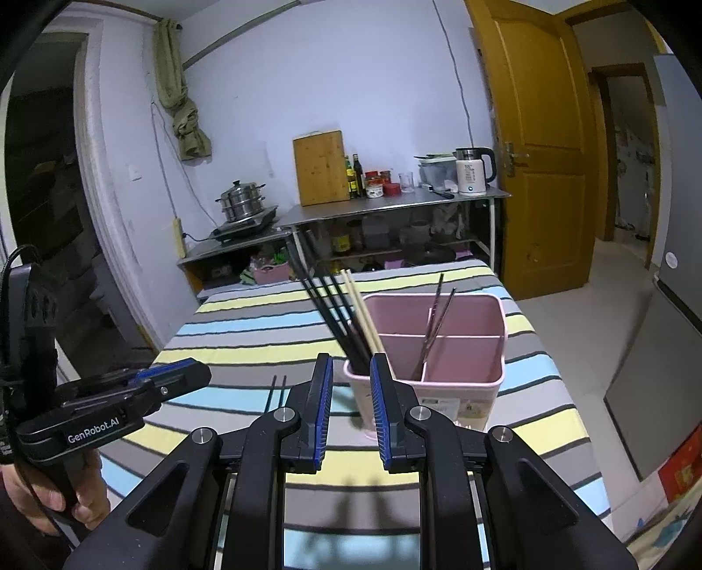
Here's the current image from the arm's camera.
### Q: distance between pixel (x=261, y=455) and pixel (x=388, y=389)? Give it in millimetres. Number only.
51

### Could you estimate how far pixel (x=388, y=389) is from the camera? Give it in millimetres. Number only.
94

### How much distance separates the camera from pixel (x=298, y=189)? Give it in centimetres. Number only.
158.7

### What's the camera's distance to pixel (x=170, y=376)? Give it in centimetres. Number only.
14.2

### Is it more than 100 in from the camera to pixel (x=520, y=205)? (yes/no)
No.

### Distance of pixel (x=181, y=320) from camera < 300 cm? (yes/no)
Yes.

